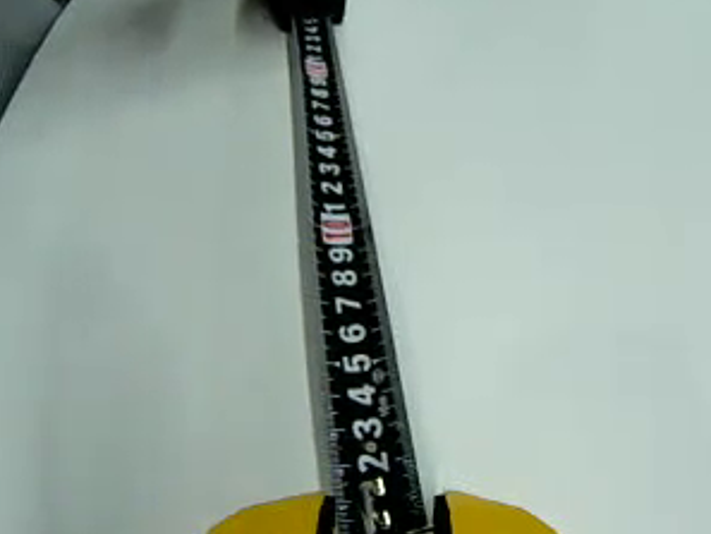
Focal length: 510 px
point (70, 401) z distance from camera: 0.156 m
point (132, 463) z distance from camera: 0.144 m
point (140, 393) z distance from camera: 0.157 m
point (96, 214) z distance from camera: 0.200 m
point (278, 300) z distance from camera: 0.173 m
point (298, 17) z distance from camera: 0.258 m
